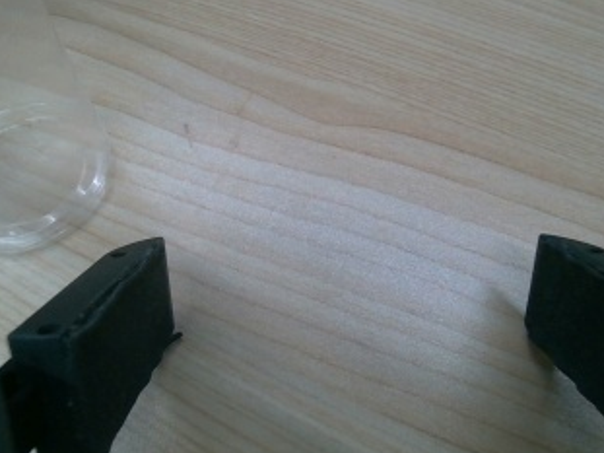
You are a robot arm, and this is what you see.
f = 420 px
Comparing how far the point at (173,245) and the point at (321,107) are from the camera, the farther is the point at (321,107).
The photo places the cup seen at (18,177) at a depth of 12.2 cm.
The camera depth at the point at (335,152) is 12.4 cm.
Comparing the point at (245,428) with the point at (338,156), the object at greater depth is the point at (338,156).
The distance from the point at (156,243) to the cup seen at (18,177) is 6.9 cm.
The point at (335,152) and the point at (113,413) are 8.6 cm apart.
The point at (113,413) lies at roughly 6.5 cm from the camera.
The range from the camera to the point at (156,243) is 8.1 cm.
